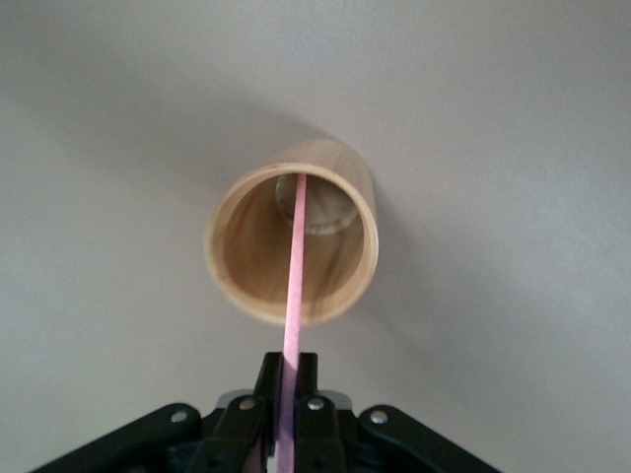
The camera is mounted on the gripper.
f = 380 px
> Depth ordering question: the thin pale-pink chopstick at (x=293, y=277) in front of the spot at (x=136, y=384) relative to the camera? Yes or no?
Yes.
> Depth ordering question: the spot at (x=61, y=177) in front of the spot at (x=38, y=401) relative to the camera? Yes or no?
Yes.
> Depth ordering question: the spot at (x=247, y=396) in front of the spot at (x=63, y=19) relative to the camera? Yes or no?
Yes.
